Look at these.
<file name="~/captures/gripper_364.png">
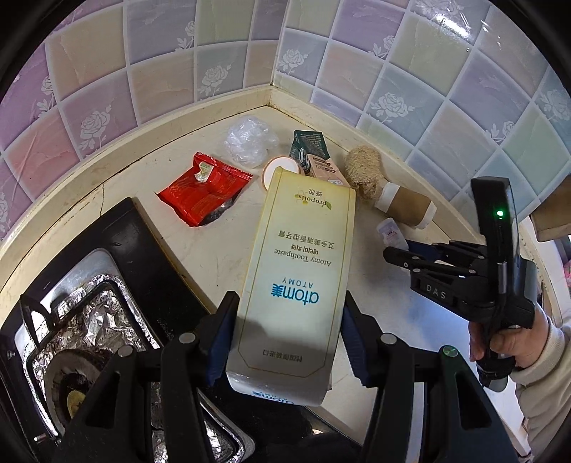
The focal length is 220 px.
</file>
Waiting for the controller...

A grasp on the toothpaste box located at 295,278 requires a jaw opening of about 2 inches.
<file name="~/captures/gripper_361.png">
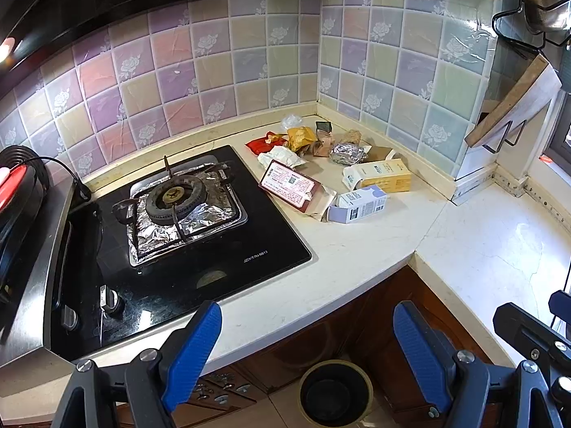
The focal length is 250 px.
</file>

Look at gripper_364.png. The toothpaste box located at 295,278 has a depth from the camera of 4 inches.
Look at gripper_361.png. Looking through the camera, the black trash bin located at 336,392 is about 33 inches away.
